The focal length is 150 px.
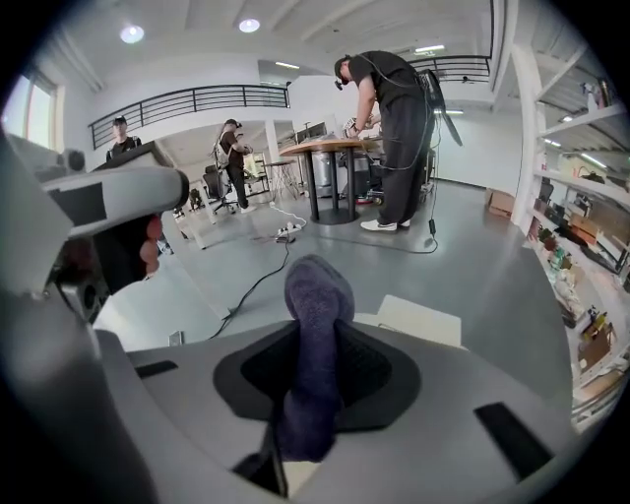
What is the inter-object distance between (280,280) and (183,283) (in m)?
0.797

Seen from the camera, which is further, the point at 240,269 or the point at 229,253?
the point at 229,253

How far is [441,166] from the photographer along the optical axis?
3.507 m

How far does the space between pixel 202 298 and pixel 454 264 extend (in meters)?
1.578

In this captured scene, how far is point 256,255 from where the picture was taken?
1.128 metres

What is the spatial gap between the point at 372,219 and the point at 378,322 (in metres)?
1.487

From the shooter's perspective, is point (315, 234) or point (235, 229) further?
point (235, 229)

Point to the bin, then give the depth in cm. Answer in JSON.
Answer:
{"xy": [420, 318], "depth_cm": 14.8}

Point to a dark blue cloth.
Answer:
(313, 335)

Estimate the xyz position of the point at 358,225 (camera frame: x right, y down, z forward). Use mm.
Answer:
(406, -202, 1377)

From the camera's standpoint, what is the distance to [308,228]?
1.458 m

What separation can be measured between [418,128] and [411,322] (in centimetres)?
110.6

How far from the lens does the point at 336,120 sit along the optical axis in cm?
299.5

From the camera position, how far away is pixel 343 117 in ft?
9.496

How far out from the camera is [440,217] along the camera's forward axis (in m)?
1.365

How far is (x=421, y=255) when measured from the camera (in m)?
0.861

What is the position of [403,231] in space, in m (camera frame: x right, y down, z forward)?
(0.749, -0.132, 1.171)

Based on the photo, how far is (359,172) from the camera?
1798mm
